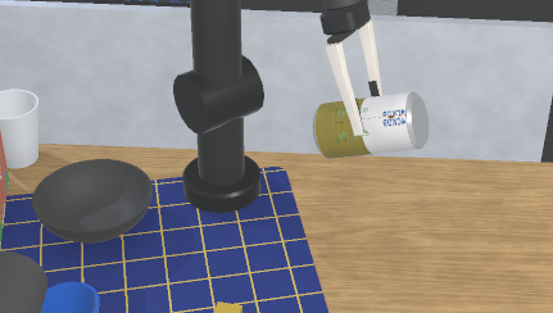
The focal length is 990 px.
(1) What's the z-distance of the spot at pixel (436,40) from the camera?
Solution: It's about 1.70 metres away.
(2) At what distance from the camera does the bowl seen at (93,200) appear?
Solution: Roughly 1.50 metres from the viewpoint.
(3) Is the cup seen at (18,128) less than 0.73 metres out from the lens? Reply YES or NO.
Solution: NO
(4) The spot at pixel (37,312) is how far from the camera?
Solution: It's roughly 0.76 metres from the lens.
